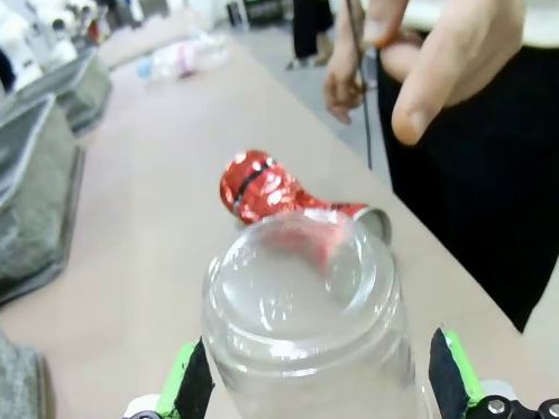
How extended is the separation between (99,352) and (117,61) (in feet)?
5.525

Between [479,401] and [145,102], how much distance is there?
64.0 centimetres

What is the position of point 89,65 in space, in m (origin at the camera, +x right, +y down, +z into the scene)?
(-0.334, -0.256, 0.640)

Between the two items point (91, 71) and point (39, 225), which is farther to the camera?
point (91, 71)

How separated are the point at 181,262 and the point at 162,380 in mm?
99

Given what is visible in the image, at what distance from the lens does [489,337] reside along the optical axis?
189 millimetres

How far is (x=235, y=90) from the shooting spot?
56.3 centimetres

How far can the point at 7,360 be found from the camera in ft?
0.641

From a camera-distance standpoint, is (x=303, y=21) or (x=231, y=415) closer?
(x=231, y=415)

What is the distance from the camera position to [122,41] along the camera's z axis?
6.559ft

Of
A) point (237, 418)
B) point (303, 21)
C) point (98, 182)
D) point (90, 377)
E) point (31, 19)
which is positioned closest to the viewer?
point (237, 418)

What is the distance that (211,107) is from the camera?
0.532 metres

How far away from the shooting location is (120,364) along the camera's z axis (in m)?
0.230

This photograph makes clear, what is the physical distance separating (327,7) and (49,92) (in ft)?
9.048

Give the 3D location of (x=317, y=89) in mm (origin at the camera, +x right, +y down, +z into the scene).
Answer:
(257, -842, 2788)

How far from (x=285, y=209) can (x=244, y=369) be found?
0.471ft

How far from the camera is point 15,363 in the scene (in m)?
0.201

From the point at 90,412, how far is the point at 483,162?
1.486 ft

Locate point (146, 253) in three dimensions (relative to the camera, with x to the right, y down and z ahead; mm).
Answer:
(-106, 34, 314)

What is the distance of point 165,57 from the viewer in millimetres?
674

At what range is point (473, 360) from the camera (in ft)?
0.595

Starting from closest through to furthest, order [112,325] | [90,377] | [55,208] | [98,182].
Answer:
[90,377], [112,325], [55,208], [98,182]

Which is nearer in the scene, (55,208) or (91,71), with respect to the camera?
(55,208)
